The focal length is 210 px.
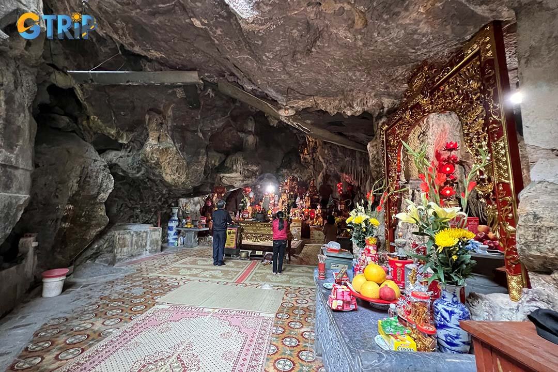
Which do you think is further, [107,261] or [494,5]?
[107,261]

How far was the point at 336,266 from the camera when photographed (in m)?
2.87

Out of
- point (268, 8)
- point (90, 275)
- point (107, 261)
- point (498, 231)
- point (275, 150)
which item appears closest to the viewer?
point (498, 231)

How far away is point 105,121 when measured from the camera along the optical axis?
6.08 m

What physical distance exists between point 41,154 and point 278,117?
16.6 feet

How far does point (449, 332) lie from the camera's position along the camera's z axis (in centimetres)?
109

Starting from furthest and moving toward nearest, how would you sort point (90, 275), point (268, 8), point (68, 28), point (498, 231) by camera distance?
1. point (90, 275)
2. point (68, 28)
3. point (268, 8)
4. point (498, 231)

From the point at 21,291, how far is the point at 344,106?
20.5ft

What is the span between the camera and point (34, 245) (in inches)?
150

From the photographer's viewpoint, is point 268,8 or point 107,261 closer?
point 268,8

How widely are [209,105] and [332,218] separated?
27.8 ft

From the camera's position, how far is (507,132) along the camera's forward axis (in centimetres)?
149

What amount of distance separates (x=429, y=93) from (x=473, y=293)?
2107 millimetres

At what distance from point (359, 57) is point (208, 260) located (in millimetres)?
6117

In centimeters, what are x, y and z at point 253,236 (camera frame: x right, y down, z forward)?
(-83, 169, 693)

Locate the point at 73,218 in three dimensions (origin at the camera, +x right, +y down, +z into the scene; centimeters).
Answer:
(-489, 77, 496)

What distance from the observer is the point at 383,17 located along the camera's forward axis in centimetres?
197

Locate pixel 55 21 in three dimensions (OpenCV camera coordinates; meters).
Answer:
(-4.03, -2.96, 3.76)

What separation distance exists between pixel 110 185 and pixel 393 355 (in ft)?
22.6

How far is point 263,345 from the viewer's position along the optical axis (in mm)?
2309

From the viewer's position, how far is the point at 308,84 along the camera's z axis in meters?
3.35

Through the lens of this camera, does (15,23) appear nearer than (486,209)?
No

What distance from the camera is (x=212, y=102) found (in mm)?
6973
